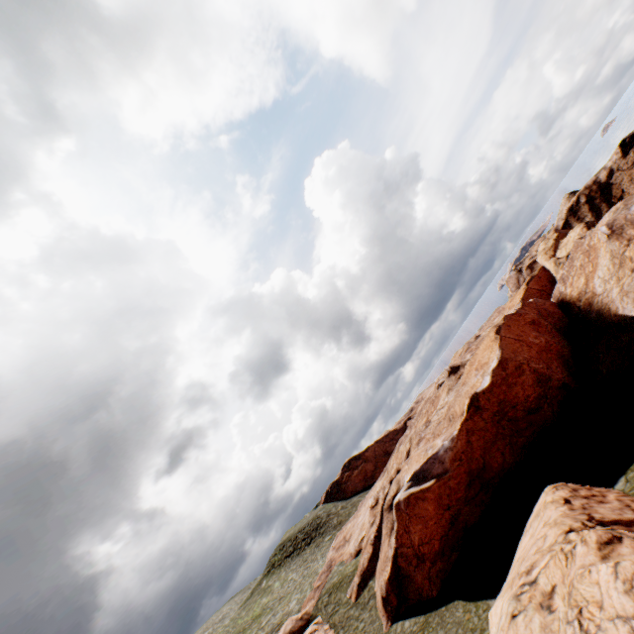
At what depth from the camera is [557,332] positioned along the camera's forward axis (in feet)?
127

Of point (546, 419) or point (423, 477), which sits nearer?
point (423, 477)

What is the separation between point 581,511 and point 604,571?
6.57 metres

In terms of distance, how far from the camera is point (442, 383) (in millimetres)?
57031

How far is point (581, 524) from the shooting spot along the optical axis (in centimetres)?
1422

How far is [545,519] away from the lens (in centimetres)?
1598

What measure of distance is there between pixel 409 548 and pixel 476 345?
169 feet

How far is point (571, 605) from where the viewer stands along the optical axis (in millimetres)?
10648

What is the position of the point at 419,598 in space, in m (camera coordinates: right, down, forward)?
(7.23, 19.88, 22.36)

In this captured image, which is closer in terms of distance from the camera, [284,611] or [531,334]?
[531,334]

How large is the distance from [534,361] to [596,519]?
18226mm

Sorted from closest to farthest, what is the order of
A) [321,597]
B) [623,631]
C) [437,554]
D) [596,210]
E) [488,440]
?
1. [623,631]
2. [437,554]
3. [488,440]
4. [321,597]
5. [596,210]

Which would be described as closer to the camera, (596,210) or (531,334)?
(531,334)

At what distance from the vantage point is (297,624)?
1188 inches

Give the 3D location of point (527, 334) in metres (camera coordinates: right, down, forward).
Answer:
(21.85, 1.80, 32.91)

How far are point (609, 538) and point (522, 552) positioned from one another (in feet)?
20.9

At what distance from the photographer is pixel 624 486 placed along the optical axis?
1752 centimetres

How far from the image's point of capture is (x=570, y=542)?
1297 centimetres

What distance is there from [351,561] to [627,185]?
7208cm

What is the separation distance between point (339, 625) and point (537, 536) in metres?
21.6

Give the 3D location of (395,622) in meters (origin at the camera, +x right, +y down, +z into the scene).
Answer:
(5.55, 21.53, 22.33)

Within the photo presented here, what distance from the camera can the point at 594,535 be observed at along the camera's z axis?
1200 centimetres

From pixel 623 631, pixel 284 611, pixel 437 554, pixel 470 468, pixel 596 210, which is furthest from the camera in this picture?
pixel 596 210
